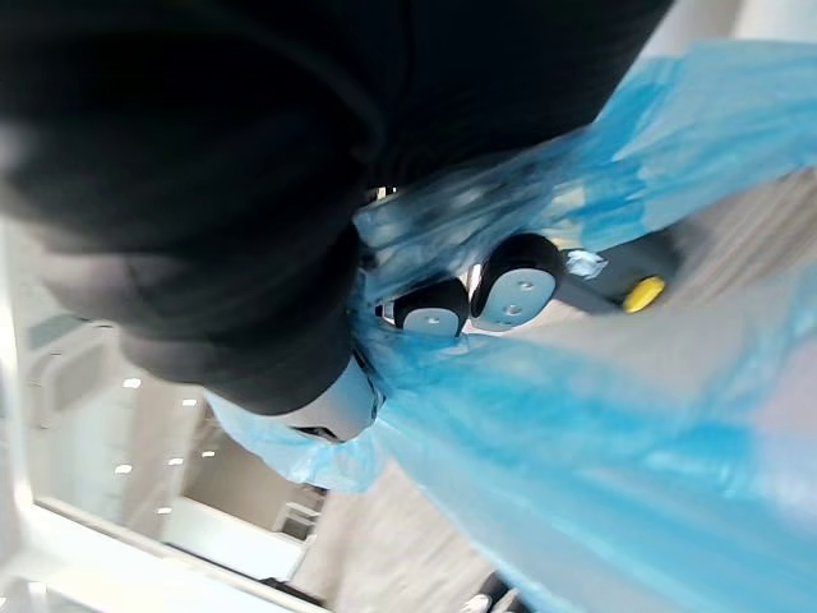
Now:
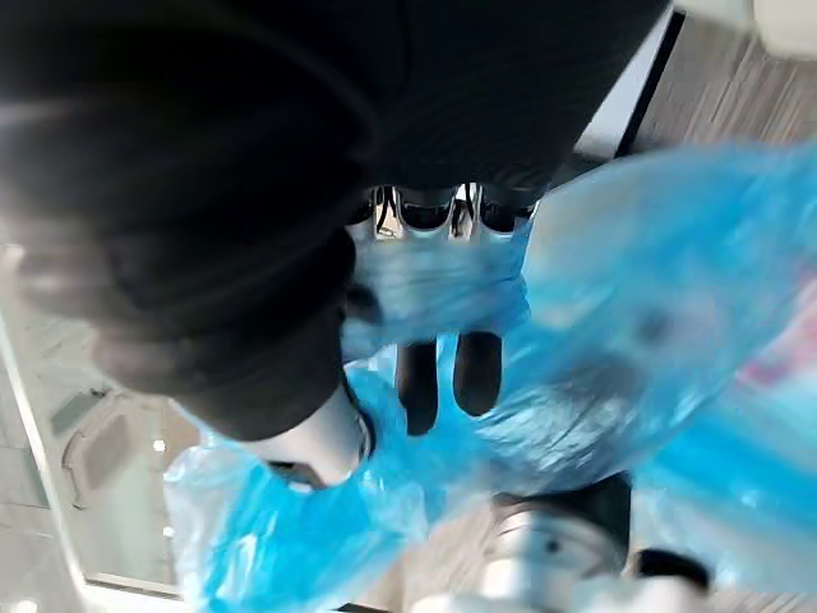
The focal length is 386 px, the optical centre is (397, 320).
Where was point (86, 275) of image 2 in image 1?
on the gripper
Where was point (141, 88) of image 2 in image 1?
on the gripper
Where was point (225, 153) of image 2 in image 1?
on the gripper
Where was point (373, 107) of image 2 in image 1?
on the gripper
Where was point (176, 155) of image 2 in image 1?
on the gripper
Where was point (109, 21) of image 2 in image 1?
on the gripper
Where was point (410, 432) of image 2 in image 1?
moved
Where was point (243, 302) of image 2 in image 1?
on the gripper
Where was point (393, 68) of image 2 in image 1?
on the gripper
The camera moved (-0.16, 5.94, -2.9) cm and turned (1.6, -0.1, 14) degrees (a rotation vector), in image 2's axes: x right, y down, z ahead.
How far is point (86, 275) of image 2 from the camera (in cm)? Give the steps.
Match in image 1: it moves with the camera, so can't triangulate
Estimated depth ≈ 4.9 cm
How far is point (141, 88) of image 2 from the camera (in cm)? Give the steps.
Match in image 1: it moves with the camera, so can't triangulate
Estimated depth ≈ 3.8 cm
